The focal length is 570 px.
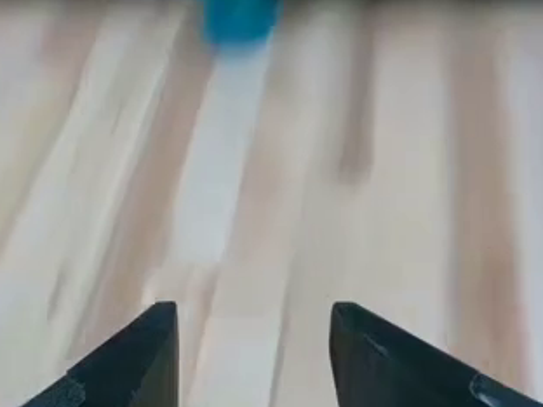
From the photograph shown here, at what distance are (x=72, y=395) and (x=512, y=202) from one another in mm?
362

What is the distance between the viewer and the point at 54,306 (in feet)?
1.127

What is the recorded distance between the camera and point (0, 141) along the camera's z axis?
0.435m

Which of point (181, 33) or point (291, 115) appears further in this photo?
point (181, 33)

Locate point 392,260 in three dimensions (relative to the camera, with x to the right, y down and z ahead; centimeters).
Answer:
(7.3, 3.5, 35.7)

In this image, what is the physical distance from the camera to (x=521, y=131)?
41.6 centimetres

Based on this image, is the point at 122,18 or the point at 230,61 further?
the point at 122,18

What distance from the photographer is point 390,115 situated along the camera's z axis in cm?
43.2

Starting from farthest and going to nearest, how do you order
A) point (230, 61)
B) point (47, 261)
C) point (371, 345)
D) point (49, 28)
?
point (49, 28)
point (230, 61)
point (47, 261)
point (371, 345)

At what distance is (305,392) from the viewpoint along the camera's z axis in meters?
0.309

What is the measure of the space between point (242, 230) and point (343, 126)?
4.58 inches

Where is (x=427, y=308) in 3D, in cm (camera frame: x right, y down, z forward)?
(8.9, 6.1, 33.7)

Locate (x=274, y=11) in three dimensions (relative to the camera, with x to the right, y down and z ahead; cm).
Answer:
(0.0, -16.3, 49.3)

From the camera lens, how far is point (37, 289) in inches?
13.86

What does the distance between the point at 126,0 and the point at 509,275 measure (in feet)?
1.365

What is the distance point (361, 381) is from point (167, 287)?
0.274m

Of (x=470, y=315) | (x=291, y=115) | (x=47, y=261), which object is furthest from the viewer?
(x=291, y=115)

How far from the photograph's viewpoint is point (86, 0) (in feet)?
1.794

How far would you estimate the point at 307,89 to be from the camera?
454 millimetres

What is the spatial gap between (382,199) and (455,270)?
6.7 cm

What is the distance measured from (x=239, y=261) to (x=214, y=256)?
1.6 centimetres

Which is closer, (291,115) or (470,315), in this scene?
(470,315)

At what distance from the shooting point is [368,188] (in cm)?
39.2
